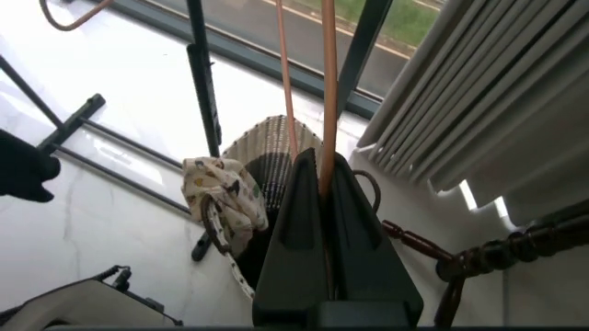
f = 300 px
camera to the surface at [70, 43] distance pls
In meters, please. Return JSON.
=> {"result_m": 1.394}
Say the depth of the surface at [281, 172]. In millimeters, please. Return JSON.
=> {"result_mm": 975}
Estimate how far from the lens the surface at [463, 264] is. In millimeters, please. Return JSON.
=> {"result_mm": 913}
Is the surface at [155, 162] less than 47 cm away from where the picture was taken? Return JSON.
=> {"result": false}
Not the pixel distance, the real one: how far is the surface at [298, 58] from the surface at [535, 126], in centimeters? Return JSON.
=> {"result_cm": 94.4}
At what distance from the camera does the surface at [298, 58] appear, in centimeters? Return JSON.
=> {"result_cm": 138.8}
